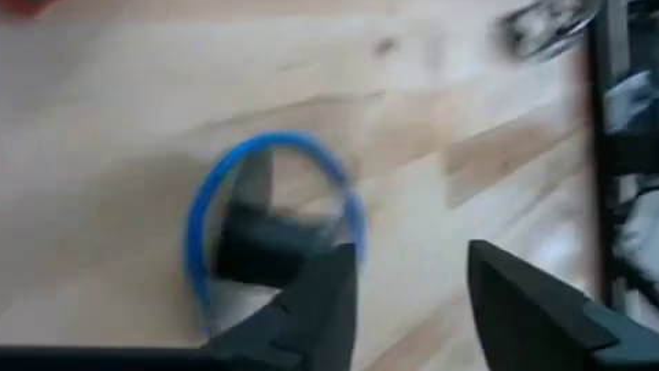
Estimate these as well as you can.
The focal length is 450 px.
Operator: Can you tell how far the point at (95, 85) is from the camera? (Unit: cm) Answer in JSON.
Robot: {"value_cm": 15.6}
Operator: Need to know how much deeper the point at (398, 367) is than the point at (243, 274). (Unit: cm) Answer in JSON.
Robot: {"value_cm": 8.2}
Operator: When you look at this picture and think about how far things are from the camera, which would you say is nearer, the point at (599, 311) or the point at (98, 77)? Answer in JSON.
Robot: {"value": "point at (599, 311)"}
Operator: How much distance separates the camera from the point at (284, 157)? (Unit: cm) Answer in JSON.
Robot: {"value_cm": 20.9}
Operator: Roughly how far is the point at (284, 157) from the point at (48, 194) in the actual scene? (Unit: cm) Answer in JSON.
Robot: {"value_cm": 9.3}
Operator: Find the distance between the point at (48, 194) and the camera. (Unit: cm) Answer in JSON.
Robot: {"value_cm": 14.9}
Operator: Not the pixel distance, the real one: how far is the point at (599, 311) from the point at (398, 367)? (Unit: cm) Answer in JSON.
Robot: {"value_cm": 22.5}
